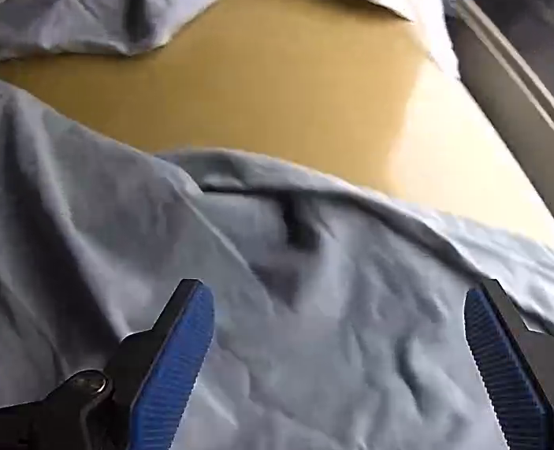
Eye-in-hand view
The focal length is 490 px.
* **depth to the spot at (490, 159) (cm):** 25
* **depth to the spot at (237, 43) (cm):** 28
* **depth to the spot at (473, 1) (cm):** 53
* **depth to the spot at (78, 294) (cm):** 22
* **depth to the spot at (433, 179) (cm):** 24
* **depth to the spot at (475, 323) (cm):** 10
